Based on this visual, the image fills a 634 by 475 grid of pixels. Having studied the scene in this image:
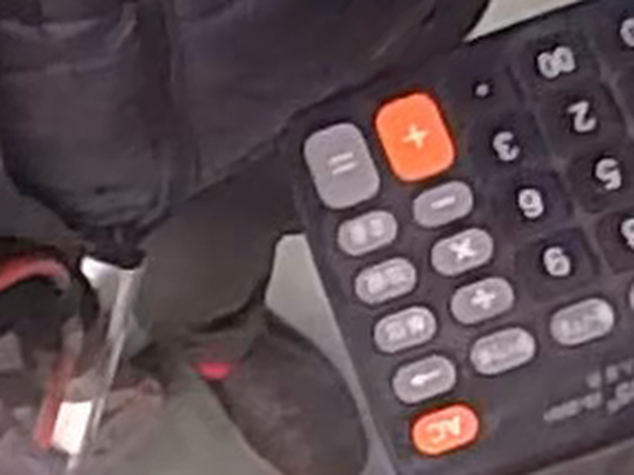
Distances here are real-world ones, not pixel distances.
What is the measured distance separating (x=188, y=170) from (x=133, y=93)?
6.6 centimetres

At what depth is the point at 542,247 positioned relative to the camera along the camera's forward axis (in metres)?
0.41

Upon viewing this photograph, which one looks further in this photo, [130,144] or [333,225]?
[130,144]

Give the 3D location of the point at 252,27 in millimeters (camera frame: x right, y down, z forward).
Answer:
(-20, -65, 466)

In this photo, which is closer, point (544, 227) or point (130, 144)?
point (544, 227)

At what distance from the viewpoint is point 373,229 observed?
41.8 cm

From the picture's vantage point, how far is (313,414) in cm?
129.0

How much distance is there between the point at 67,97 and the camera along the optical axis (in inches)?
17.95

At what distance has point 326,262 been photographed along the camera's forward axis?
0.42 meters

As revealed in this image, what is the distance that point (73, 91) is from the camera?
1.489 ft

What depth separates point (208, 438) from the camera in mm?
1323

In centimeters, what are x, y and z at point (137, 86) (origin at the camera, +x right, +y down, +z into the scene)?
(-5.5, -4.7, 46.5)

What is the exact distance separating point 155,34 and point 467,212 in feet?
0.35

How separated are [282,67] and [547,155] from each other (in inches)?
4.34

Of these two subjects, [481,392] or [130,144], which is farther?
[130,144]

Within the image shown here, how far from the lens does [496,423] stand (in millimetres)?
404

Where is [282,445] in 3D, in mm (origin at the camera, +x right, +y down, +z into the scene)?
(-29, 169, 1254)

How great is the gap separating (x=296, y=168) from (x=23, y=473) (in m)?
0.18

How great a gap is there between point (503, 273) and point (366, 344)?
0.04 meters

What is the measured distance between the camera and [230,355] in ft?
4.01

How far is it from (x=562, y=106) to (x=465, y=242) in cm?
4.6
